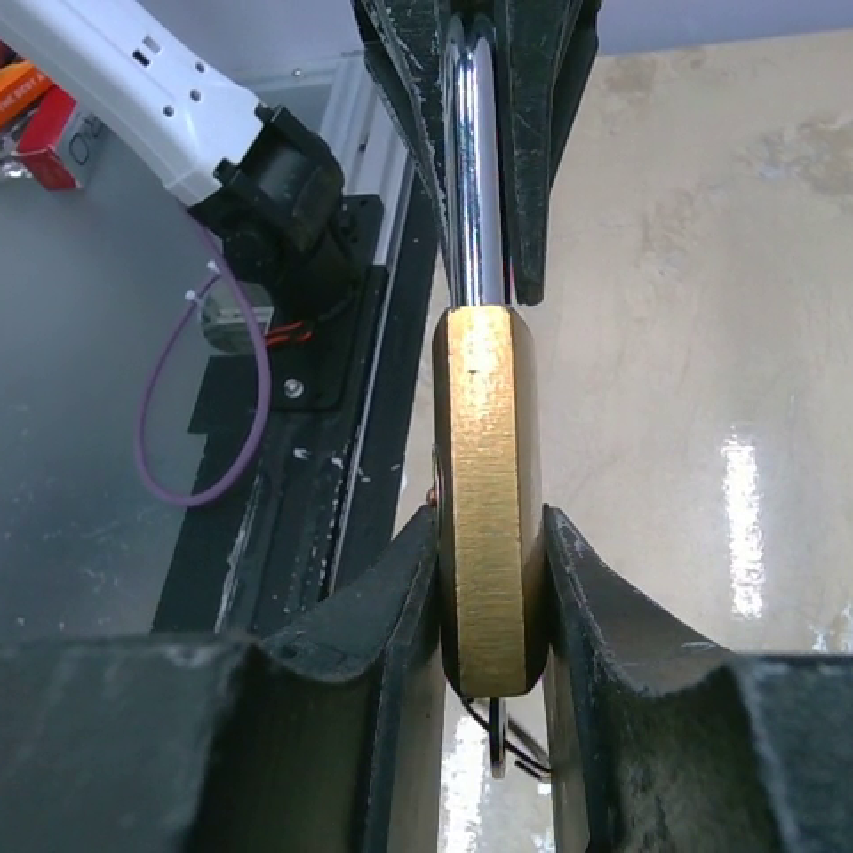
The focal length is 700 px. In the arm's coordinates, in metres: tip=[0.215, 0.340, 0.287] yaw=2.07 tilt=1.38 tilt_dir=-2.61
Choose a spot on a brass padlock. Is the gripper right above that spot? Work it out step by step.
Brass padlock: at (494, 644)
Where the gripper would land: (496, 521)
Error right in the picture ≈ 0.008 m
Error up in the picture ≈ -0.035 m
Picture right, in the arm's axes = (cos(yaw), sin(yaw)) = (cos(2.07), sin(2.07)) = (-0.479, 0.878)
Picture up, in the arm's axes = (-sin(yaw), cos(yaw)) = (-0.878, -0.479)
Move = error right * picture right + error up * picture up = 0.008 * (-0.479, 0.878) + (-0.035) * (-0.878, -0.479) = (0.027, 0.024) m
New position = tip + move = (0.215, 0.340) + (0.027, 0.024) = (0.242, 0.364) m
Distance to move = sqrt(0.027^2 + 0.024^2) = 0.036 m
Lined up (within 0.02 m)? 0.036 >= 0.02, so no
